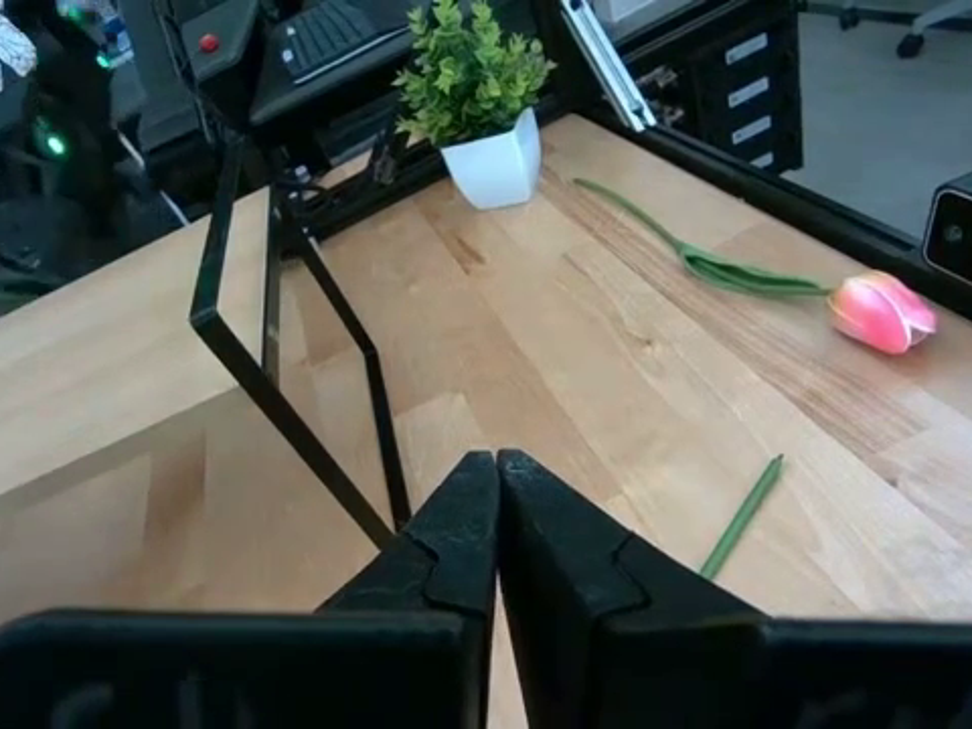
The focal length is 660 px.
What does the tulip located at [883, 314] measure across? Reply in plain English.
Edge to edge, the tulip located at [883, 314] spans 4.2 centimeters.

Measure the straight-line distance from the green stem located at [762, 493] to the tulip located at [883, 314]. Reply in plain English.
The direct distance between the green stem located at [762, 493] and the tulip located at [883, 314] works out to 10.5 centimeters.

